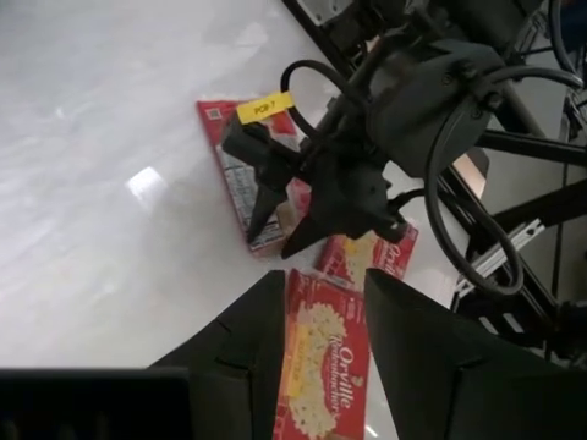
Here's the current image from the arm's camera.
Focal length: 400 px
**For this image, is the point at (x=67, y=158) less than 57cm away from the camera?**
Yes.

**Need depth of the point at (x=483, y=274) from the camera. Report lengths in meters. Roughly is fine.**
0.56m.

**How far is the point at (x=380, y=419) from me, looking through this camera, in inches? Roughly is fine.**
15in.

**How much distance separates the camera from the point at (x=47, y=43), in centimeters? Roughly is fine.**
32cm.

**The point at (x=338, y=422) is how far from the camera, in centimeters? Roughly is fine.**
34cm.

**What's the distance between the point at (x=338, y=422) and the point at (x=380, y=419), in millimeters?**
70mm.

